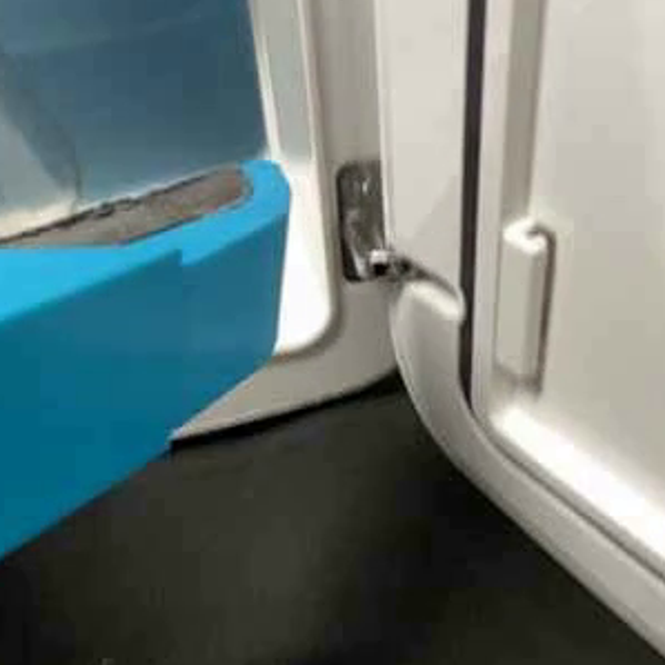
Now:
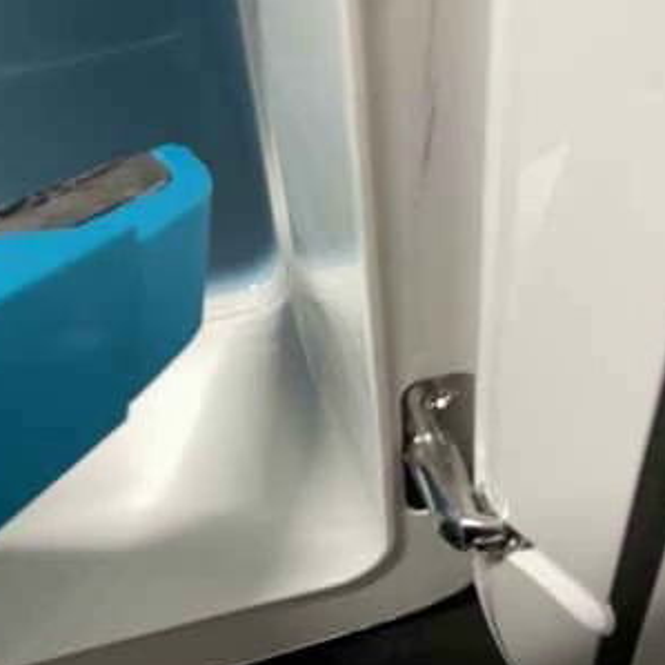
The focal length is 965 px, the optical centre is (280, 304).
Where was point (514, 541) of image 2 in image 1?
[410, 272]
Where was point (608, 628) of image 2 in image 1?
[461, 312]
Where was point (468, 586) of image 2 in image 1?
[398, 375]
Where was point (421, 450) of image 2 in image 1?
[351, 227]
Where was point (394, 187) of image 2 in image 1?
[321, 3]
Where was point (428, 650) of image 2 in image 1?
[365, 417]
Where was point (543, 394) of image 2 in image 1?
[412, 134]
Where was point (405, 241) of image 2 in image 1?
[330, 45]
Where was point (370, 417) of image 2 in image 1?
[315, 201]
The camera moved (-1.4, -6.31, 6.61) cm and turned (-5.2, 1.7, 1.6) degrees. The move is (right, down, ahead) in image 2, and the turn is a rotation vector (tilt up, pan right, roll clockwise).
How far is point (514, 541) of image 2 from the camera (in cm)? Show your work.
Match in image 1: (410, 272)
Lens distortion: small
With the camera's turn undone = (410, 272) rotated by (5.2, -1.7, -1.6) degrees = (380, 181)
Parallax in y = 181 - 541 = -360 px
Pixels from centre = 181 - 304 = -123 px
Depth = (focal length × move down - pixels from centre × move ahead) / parallax = (965 × (-6.31) - (-123) × 6.61) / (-360) = (-6089.15 - (-813.03)) / (-360) = -5276.12 / (-360) = 14.7 cm
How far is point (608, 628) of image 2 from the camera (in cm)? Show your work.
Match in image 1: (461, 312)
Lens distortion: small
With the camera's turn undone = (461, 312) rotated by (5.2, -1.7, -1.6) degrees = (431, 220)
Parallax in y = 220 - 628 = -408 px
Pixels from centre = 220 - 304 = -84 px
Depth = (focal length × move down - pixels from centre × move ahead) / parallax = (965 × (-6.31) - (-84) × 6.61) / (-408) = (-6089.15 - (-555.24)) / (-408) = -5533.91 / (-408) = 13.6 cm
